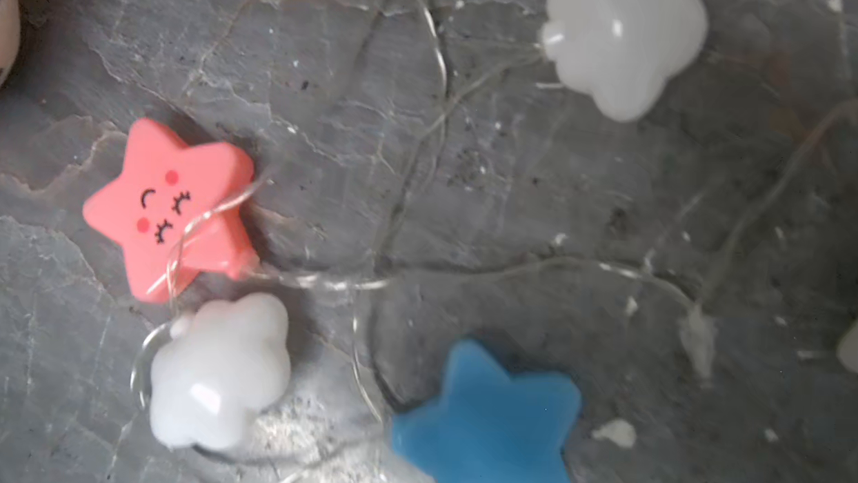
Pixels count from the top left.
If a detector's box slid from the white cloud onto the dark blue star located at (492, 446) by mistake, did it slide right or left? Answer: right
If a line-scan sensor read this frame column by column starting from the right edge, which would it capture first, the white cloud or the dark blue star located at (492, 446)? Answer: the dark blue star
